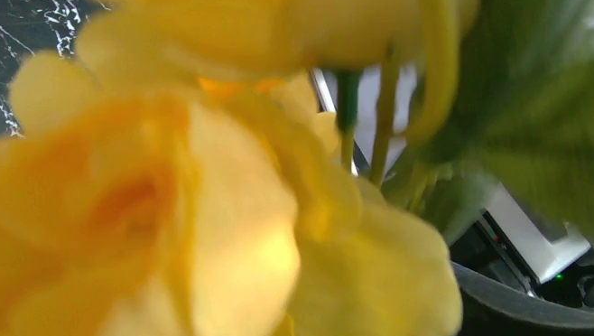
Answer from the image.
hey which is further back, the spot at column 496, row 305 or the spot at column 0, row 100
The spot at column 0, row 100.

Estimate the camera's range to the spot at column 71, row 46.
20.1 inches.

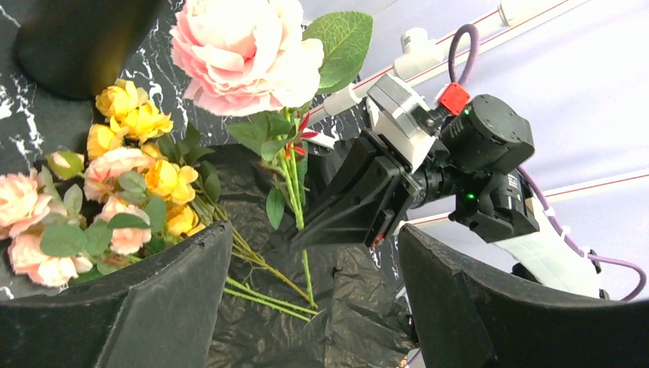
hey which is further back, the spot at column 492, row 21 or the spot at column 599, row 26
The spot at column 599, row 26.

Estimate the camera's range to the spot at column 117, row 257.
14.4 inches.

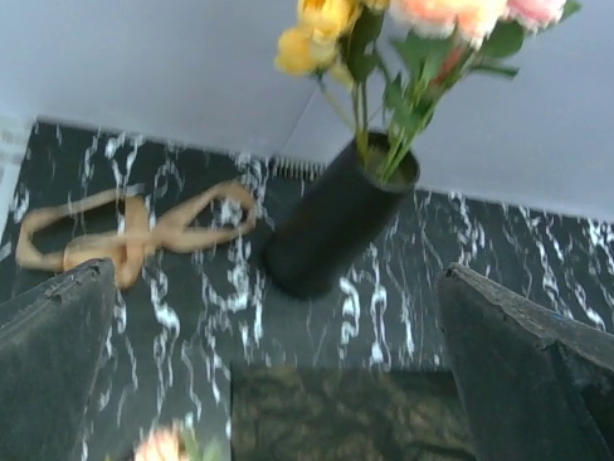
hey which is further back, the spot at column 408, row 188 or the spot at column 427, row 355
The spot at column 427, row 355.

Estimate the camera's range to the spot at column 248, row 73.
23.8 inches.

